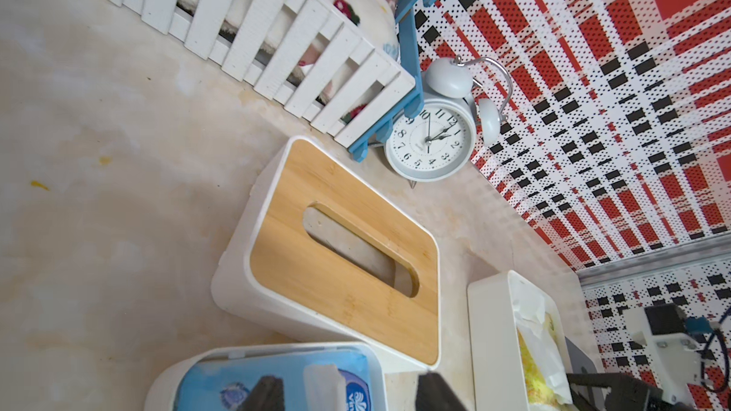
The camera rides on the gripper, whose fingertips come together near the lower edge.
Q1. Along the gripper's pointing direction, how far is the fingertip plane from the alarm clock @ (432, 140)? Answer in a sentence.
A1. Ignoring sideways offset, the alarm clock @ (432, 140) is ahead of the fingertips along the gripper's axis by 11.5 inches.

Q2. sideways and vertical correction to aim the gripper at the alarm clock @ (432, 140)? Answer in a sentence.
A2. To center the alarm clock @ (432, 140) on the tool axis, the gripper moves 3.9 inches right and 0.2 inches up.

